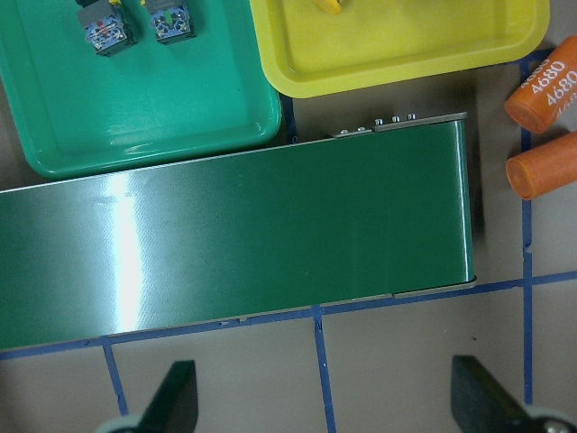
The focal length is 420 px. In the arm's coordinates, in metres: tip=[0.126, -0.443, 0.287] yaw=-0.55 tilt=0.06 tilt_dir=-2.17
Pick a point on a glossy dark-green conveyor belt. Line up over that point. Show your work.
Glossy dark-green conveyor belt: at (334, 220)
Where the gripper would land: (304, 238)
Error right in the picture: about 0.026 m
Error up in the picture: about 0.016 m
Picture right, in the arm's axes = (cos(yaw), sin(yaw)) = (cos(-0.55), sin(-0.55)) = (0.853, -0.523)
Picture up, in the arm's axes = (-sin(yaw), cos(yaw)) = (0.523, 0.853)
Move = error right * picture right + error up * picture up = 0.026 * (0.853, -0.523) + 0.016 * (0.523, 0.853) = (0.031, 0.000) m
New position = tip + move = (0.126, -0.443) + (0.031, 0.000) = (0.157, -0.443) m
Distance to move = sqrt(0.031^2 + 0.000^2) = 0.031 m
Lined up before moving (within 0.02 m)? 0.031 >= 0.02, so no
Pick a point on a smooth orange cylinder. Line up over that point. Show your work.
Smooth orange cylinder: at (544, 169)
Where the gripper would land: (304, 238)
Error right in the picture: about 0.231 m
Error up in the picture: about 0.055 m
Picture right, in the arm's axes = (cos(yaw), sin(yaw)) = (cos(-0.55), sin(-0.55)) = (0.853, -0.523)
Picture up, in the arm's axes = (-sin(yaw), cos(yaw)) = (0.523, 0.853)
Move = error right * picture right + error up * picture up = 0.231 * (0.853, -0.523) + 0.055 * (0.523, 0.853) = (0.226, -0.074) m
New position = tip + move = (0.126, -0.443) + (0.226, -0.074) = (0.352, -0.517) m
Distance to move = sqrt(0.226^2 + (-0.074)^2) = 0.238 m
Lined up before moving (within 0.02 m)? 0.238 >= 0.02, so no
